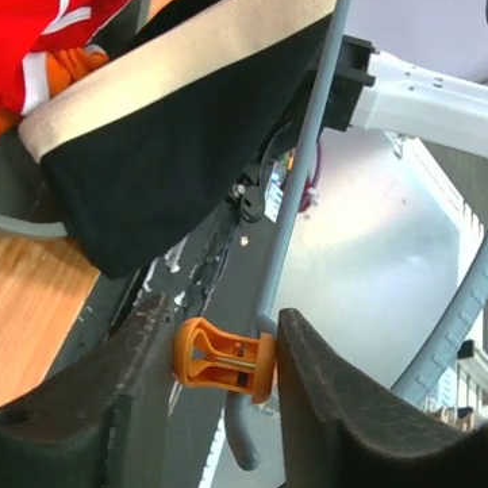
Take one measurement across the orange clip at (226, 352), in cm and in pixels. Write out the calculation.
Physical size ≈ 1.3 cm
Opposite edges: (218, 387), (231, 332)
Size in the image = √((231 − 218)² + (387 − 332)²) = 57 px
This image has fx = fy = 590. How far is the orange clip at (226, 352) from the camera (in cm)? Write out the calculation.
Distance from the camera = focal length × physical size / size in the image = 590 × 1.3 / 57 = 13.5 cm
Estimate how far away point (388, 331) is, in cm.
74.6
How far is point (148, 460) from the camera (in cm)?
9.8
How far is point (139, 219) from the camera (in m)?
0.403
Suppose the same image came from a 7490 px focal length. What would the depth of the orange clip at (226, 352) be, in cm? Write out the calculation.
Distance from the camera = focal length × physical size / size in the image = 7490 × 1.3 / 57 = 170.8 cm
